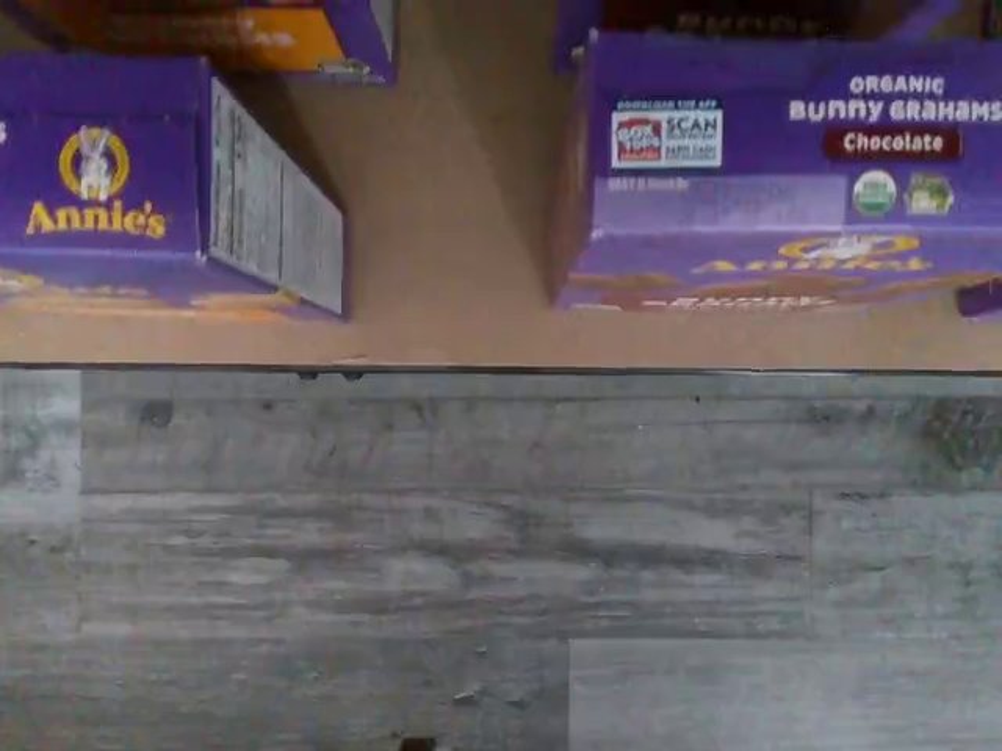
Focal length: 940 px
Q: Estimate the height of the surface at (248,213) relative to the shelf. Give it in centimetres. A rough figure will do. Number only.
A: 16
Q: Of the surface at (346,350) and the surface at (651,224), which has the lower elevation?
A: surface at (346,350)
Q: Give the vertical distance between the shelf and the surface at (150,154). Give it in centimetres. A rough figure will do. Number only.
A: 20
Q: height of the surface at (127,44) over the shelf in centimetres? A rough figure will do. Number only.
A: 5
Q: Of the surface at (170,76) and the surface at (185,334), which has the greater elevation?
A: surface at (170,76)
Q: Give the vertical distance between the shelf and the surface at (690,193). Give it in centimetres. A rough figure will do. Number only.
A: 20
